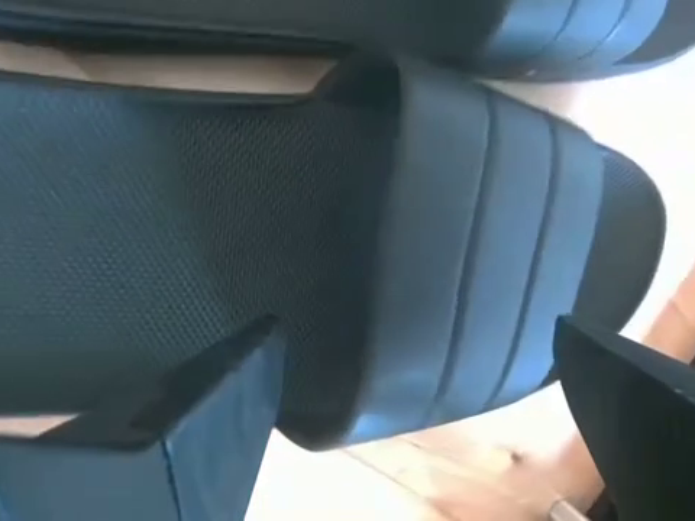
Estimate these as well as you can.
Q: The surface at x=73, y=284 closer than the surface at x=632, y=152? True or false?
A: true
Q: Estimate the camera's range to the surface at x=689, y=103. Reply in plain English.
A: Looks like 0.203m.
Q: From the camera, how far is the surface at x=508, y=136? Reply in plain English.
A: Depth: 0.117m.
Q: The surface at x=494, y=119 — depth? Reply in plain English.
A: About 0.116m from the camera.
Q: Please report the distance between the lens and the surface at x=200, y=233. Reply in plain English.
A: Depth: 0.130m.
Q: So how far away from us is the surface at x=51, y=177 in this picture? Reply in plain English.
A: Around 0.118m.
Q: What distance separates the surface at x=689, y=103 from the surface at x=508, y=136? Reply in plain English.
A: I'd say 0.150m.
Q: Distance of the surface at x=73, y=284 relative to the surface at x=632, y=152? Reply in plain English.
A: About 0.214m apart.
